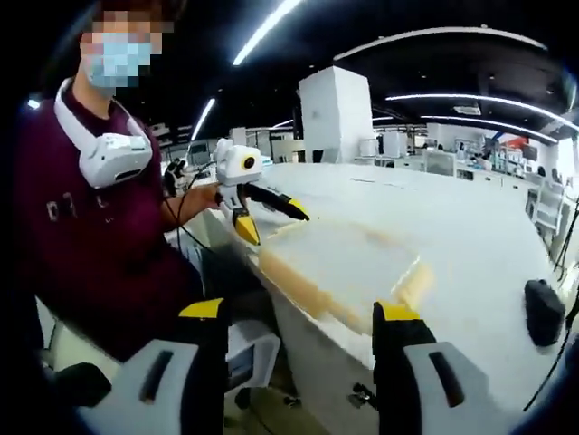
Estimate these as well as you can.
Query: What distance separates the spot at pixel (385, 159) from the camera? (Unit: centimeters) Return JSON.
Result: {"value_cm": 257.9}
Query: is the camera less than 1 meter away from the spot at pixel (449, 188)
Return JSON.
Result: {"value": true}
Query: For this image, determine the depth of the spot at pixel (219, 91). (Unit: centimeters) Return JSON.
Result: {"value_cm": 348.6}
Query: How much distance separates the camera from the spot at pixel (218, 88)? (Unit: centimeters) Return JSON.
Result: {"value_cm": 334.4}
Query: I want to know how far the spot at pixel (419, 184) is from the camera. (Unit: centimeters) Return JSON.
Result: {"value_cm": 66.6}
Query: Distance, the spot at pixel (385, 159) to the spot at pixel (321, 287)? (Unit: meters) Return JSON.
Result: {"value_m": 2.883}
